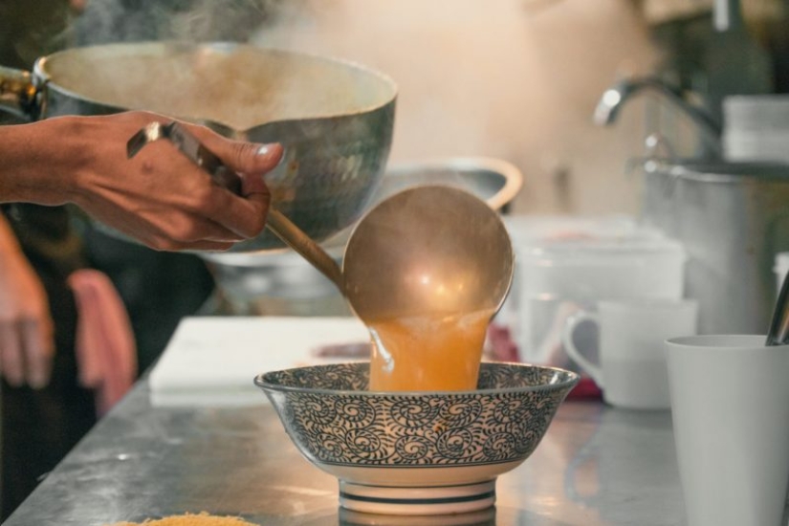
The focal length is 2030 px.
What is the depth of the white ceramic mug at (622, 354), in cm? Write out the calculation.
Endpoints: (563, 333), (696, 333)
Actual span ~ 11.2 cm
Span in pixels = 696 - 563 = 133 px
Depth = focal length * actual span / span in pixels = 2030 * 11.2 / 133 = 170.9 cm
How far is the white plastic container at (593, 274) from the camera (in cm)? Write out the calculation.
Endpoints: (509, 294), (683, 294)
Actual span ~ 15.8 cm
Span in pixels = 683 - 509 = 174 px
Depth = focal length * actual span / span in pixels = 2030 * 15.8 / 174 = 184.3 cm
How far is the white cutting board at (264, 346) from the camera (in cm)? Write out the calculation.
Endpoints: (159, 358), (367, 358)
Actual span ~ 20.0 cm
Span in pixels = 367 - 159 = 208 px
Depth = focal length * actual span / span in pixels = 2030 * 20.0 / 208 = 195.2 cm
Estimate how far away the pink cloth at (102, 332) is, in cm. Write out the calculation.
Endpoints: (86, 268), (103, 414)
Actual span ~ 19.8 cm
Span in pixels = sqrt((103 - 86)**2 + (414 - 268)**2) = 147 px
Depth = focal length * actual span / span in pixels = 2030 * 19.8 / 147 = 273.4 cm
